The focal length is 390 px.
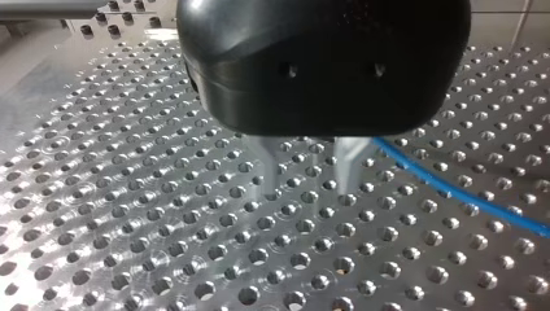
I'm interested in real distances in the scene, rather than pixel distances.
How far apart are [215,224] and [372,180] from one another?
89 mm

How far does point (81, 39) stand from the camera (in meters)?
0.38

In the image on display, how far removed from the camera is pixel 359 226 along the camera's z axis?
19.7cm

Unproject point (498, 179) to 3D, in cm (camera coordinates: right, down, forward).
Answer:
(11.8, 0.6, 21.3)

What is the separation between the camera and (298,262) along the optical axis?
0.614ft

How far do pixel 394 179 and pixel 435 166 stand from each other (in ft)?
0.09

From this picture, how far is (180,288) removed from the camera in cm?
17.9

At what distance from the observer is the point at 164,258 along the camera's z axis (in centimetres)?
19.1

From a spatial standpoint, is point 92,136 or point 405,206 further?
point 92,136

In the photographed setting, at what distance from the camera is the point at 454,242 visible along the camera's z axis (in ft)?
0.61

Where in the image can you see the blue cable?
(454, 193)

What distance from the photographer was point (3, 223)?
21.4 centimetres

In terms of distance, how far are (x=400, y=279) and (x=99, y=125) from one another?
219mm

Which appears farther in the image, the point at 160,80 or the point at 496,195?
the point at 160,80

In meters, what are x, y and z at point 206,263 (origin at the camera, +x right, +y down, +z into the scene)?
(-0.035, 0.046, 0.188)

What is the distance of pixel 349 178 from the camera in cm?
22.0

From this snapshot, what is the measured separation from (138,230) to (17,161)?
0.11 metres

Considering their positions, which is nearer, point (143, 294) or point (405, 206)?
point (143, 294)
